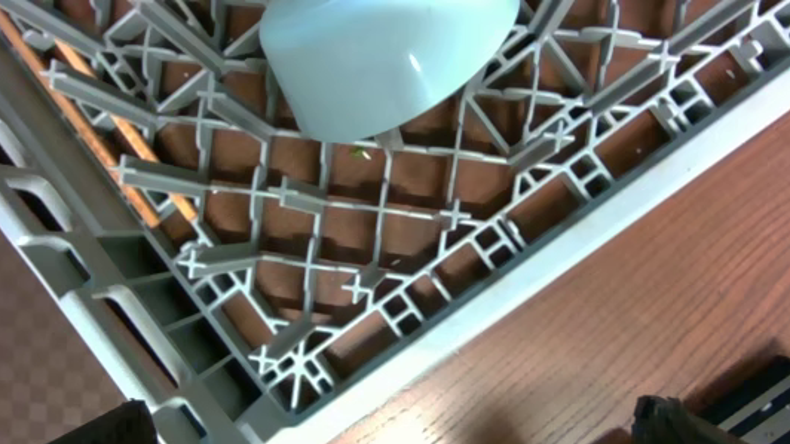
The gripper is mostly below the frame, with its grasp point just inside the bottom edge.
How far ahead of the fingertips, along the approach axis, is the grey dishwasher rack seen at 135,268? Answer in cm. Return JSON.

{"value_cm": 17.2}

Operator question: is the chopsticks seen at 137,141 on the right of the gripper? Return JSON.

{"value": false}

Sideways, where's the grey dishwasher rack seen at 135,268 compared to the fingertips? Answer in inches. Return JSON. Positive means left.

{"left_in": 5.5}

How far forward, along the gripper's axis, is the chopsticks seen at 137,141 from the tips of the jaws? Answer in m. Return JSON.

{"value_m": 0.221}

